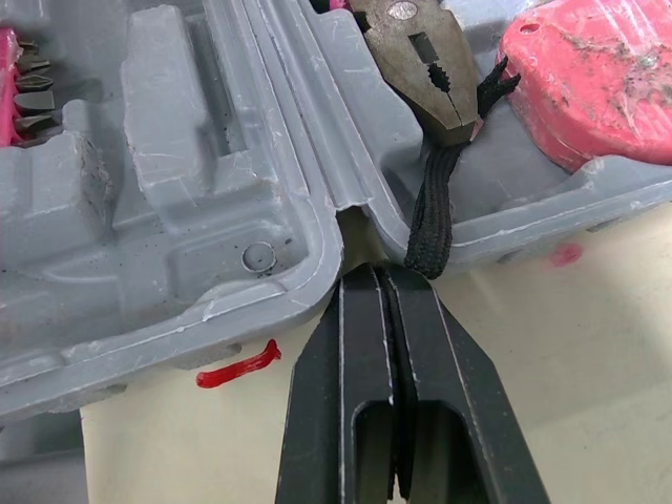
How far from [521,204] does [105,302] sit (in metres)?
0.09

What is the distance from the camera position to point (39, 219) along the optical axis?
0.09 metres

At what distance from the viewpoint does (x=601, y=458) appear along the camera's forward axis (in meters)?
0.09

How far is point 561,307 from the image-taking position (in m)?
0.10

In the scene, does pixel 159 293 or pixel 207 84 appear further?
pixel 207 84

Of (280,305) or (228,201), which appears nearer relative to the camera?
(280,305)

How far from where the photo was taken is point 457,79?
0.10 m

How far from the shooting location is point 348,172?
86 millimetres

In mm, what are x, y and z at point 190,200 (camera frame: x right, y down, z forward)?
(-33, -12, 93)

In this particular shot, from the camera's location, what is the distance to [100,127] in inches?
4.33

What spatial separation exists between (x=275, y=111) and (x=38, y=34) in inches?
3.61

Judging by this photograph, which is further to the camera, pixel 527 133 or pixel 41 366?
pixel 527 133

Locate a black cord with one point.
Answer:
[433,216]

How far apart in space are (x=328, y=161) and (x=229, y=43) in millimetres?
47

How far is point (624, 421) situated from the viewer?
0.09 metres

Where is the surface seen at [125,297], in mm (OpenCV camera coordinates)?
(-47, 10, 92)

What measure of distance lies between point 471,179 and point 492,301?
3.1cm

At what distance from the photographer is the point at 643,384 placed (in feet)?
0.32
